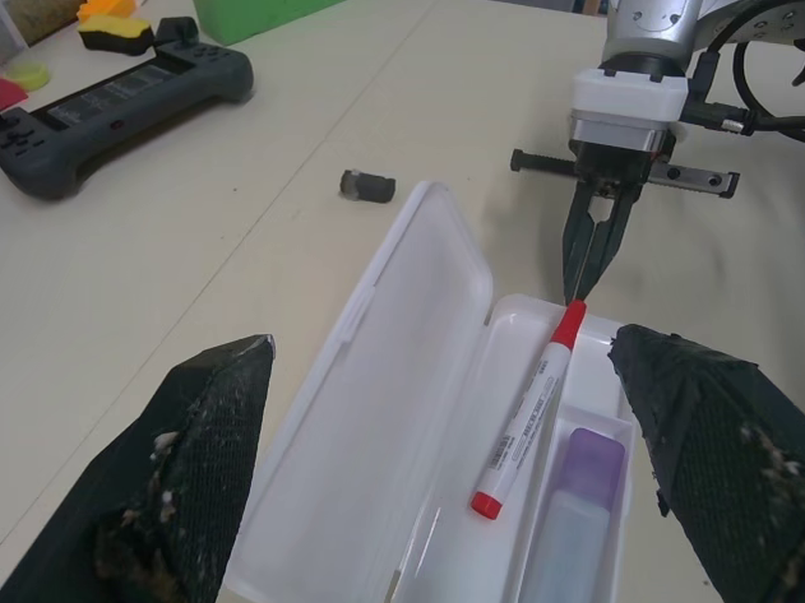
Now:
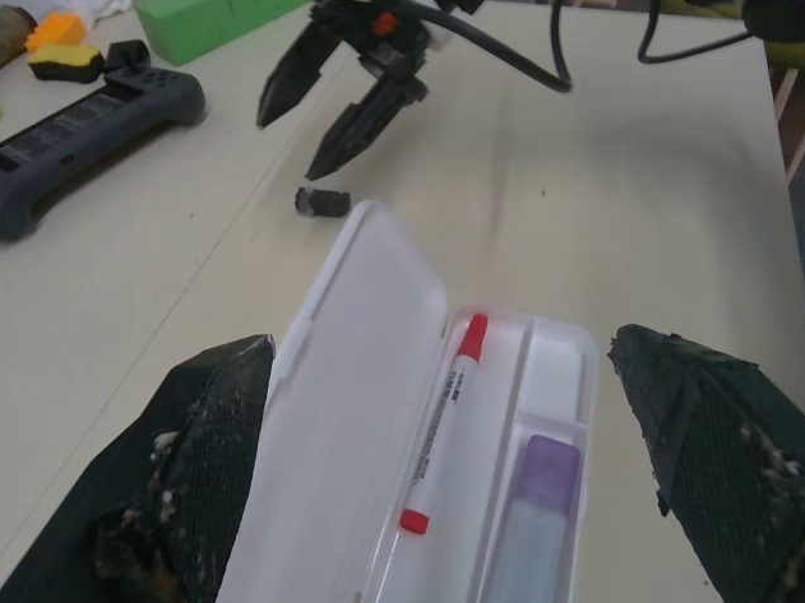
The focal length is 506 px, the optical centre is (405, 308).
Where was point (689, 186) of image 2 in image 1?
[737, 199]
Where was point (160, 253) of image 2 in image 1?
[202, 223]
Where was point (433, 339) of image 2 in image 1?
[476, 327]
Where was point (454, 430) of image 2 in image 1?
[495, 418]
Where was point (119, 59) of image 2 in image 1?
[172, 32]
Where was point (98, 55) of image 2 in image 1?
[148, 29]
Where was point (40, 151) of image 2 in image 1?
[89, 114]
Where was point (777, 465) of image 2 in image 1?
on the gripper
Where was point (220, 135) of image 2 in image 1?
[266, 114]
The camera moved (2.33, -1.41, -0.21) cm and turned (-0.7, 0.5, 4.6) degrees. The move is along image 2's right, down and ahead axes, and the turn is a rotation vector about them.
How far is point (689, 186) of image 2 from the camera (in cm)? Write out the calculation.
In image 1: (737, 199)
Lens distortion: small
With the camera's turn undone = (737, 199) rotated by (0.7, -0.5, -4.6) degrees = (722, 167)
Shift in x = 722 - 689 = 33 px
Pixels from centre = 722 - 405 = 317 px
Depth = (focal length * move right - pixels from centre * move ahead) / shift = (506 * 2.33 - 317 * (-0.21)) / 33 = (1178.98 - (-66.57)) / 33 = 1245.55 / 33 = 37.7 cm
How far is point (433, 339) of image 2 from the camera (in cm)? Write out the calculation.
In image 1: (476, 327)
Lens distortion: small
With the camera's turn undone = (476, 327) rotated by (0.7, -0.5, -4.6) degrees = (473, 315)
Shift in x = 473 - 433 = 40 px
Pixels from centre = 473 - 405 = 68 px
Depth = (focal length * move right - pixels from centre * move ahead) / shift = (506 * 2.33 - 68 * (-0.21)) / 40 = (1178.98 - (-14.28)) / 40 = 1193.26 / 40 = 29.8 cm
